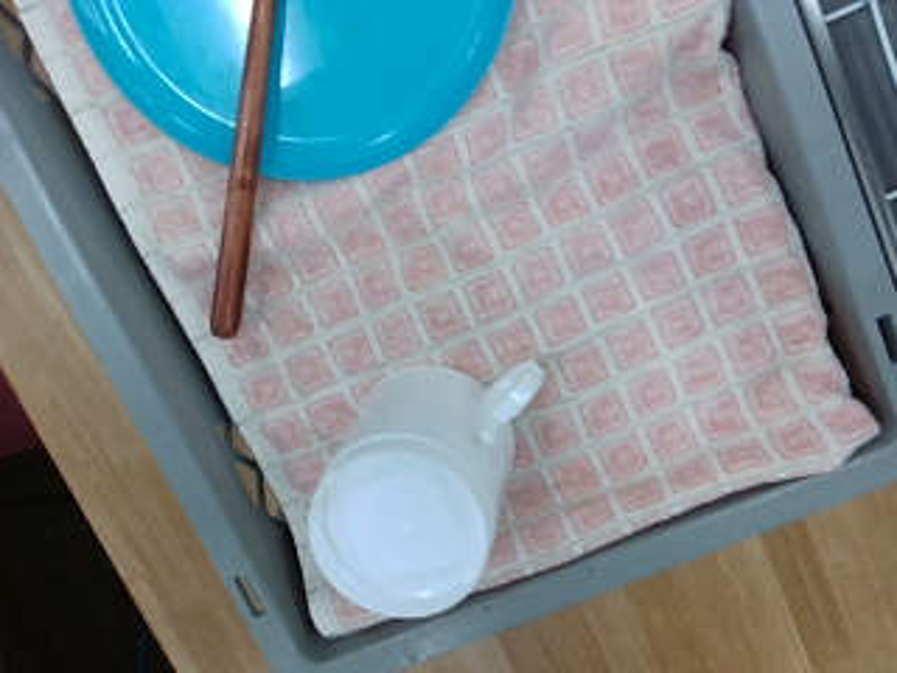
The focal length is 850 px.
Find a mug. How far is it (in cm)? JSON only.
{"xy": [421, 492], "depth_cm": 30.1}
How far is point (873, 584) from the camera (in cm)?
49.0
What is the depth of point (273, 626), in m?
0.373
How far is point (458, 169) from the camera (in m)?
0.349
